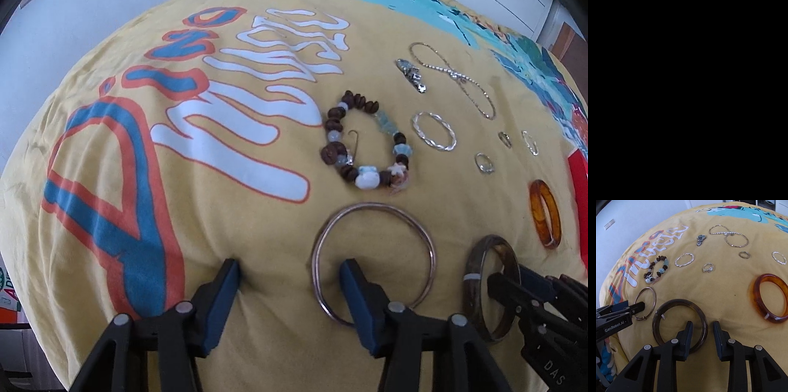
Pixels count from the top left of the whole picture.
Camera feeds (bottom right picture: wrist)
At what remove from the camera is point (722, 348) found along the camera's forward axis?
65mm

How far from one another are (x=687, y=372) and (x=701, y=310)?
0.271 ft

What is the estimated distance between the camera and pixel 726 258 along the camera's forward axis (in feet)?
0.473

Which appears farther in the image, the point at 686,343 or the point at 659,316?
the point at 659,316

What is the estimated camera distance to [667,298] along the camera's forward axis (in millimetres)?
139

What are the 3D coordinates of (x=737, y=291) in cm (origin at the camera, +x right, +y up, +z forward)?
(6.1, 0.7, 11.1)

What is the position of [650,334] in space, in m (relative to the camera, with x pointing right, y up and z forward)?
(-0.063, -0.056, 0.118)

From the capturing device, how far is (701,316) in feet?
0.345

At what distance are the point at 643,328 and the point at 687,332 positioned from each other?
3.34 inches

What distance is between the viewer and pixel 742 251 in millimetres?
143

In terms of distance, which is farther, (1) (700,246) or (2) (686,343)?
(1) (700,246)

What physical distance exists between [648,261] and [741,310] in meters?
0.233

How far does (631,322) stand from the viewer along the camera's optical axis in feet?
0.369

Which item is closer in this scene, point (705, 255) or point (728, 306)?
point (728, 306)

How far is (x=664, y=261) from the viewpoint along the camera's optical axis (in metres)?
0.188

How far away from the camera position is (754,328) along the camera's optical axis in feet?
0.273

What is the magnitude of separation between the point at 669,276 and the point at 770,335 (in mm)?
182
